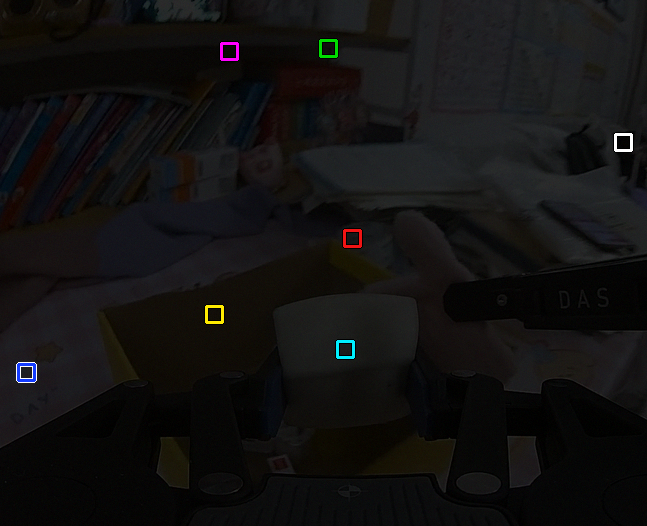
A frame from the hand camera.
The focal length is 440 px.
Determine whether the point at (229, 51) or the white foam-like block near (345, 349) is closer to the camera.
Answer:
the white foam-like block near (345, 349)
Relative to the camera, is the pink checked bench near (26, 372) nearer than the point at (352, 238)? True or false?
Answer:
true
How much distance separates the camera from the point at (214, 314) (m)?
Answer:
Approximately 0.384 m.
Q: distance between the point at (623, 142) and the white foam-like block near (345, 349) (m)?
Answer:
It's about 2.858 m.
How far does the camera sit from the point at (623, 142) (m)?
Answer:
The depth is 2.183 m.
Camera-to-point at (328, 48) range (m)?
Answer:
Maybe 1.033 m.
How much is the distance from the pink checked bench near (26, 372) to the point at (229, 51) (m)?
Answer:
Somewhere around 0.689 m.
